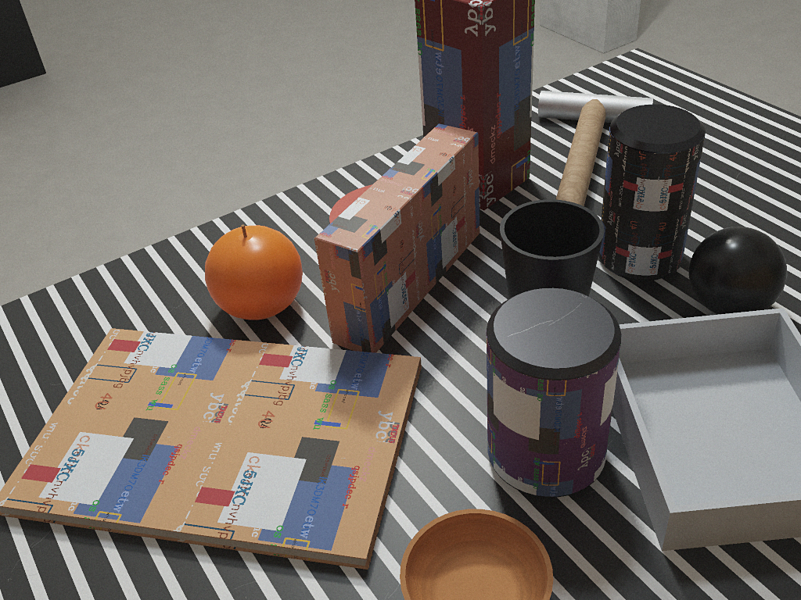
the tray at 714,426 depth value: 54.3 centimeters
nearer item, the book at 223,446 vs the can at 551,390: the can
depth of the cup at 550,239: 60.1 centimeters
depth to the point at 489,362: 47.6 centimeters
